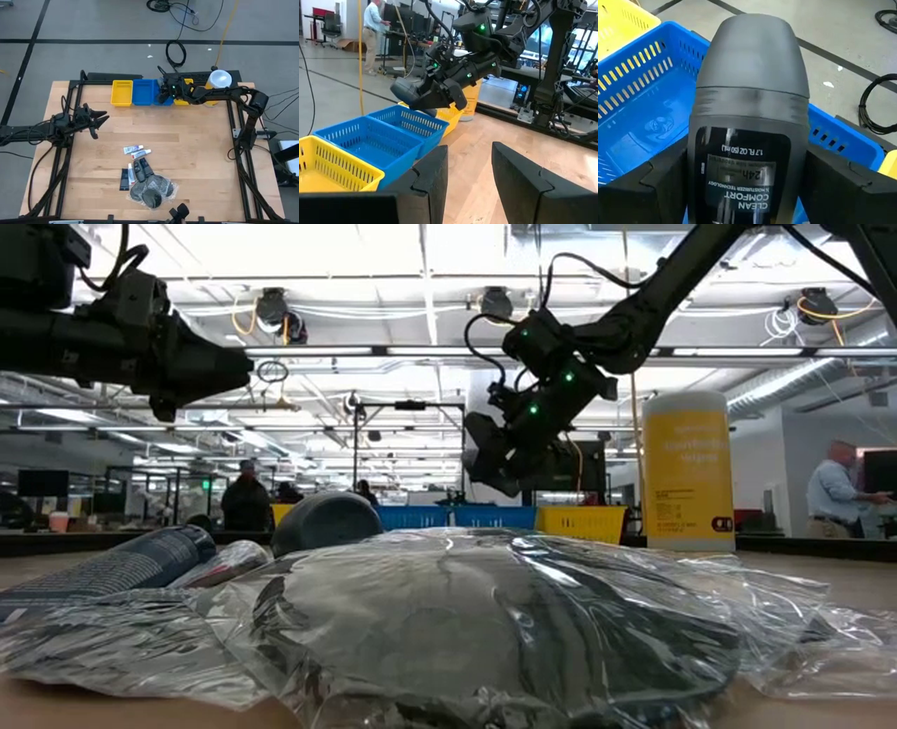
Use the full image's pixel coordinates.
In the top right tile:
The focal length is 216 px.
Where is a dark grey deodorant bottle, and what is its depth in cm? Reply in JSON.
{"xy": [749, 111], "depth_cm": 7.3}
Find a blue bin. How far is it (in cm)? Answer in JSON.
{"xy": [604, 111], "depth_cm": 22.3}
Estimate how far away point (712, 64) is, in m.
0.084
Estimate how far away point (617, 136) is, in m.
0.218
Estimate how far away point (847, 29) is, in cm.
161.5
